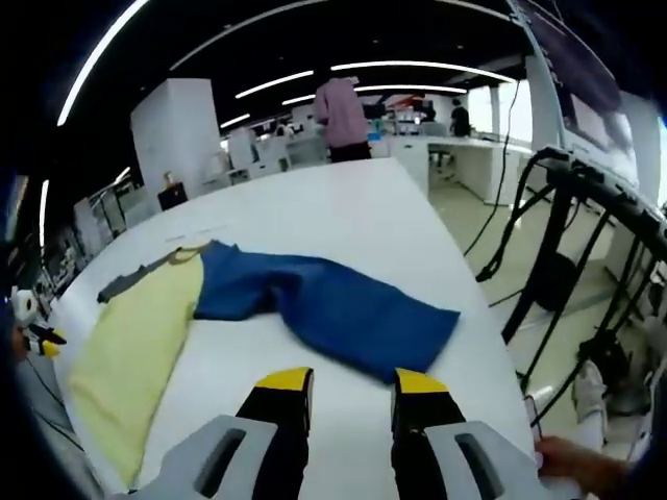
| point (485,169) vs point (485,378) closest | point (485,378) |
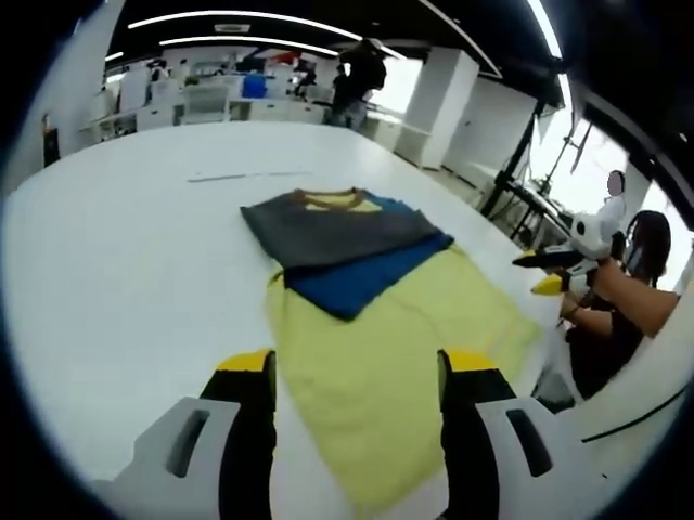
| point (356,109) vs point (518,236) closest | point (518,236) |
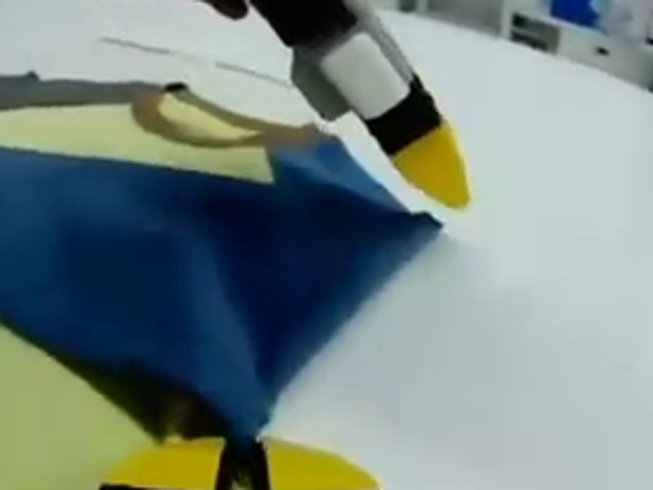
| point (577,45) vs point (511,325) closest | point (511,325) |
